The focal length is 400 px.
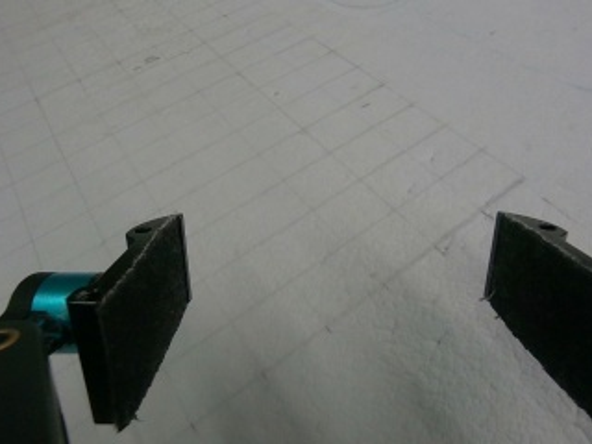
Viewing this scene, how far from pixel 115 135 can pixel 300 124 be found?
8.9 centimetres

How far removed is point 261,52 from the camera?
222 millimetres

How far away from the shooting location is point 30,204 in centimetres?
17.2

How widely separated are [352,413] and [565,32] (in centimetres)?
21.6

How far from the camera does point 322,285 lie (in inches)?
5.34

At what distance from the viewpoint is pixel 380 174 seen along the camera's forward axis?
16.2 cm

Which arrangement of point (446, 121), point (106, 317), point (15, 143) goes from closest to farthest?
point (106, 317) < point (446, 121) < point (15, 143)

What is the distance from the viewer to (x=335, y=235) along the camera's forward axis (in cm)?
14.7

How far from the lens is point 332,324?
127mm

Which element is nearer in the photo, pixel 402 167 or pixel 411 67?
pixel 402 167

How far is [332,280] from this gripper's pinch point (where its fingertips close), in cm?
2.8

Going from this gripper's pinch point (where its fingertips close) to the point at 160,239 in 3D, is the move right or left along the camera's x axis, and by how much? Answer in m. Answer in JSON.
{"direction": "left", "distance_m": 0.038}

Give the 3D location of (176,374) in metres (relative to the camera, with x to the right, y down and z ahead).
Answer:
(-0.036, 0.047, 0.123)

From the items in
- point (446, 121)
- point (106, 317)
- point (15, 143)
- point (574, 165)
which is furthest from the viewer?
point (15, 143)

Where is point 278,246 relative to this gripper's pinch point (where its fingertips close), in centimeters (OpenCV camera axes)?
(-1.5, 0.3, 3.4)

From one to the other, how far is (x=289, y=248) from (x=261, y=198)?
0.087 feet

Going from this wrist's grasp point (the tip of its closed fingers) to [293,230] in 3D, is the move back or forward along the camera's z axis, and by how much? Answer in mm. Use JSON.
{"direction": "forward", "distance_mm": 38}

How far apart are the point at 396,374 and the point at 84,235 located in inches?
4.99

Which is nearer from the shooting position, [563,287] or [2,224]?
[563,287]

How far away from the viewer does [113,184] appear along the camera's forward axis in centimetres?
17.4

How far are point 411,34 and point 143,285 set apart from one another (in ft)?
0.666

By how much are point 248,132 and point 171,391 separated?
113 millimetres

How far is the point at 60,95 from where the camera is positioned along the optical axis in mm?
218

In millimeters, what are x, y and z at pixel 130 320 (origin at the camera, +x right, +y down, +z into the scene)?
(-30, 18, 72)

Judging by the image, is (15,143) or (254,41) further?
(254,41)

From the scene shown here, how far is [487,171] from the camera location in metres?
0.157

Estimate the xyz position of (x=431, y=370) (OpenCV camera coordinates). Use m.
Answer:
(0.039, 0.043, 0.116)
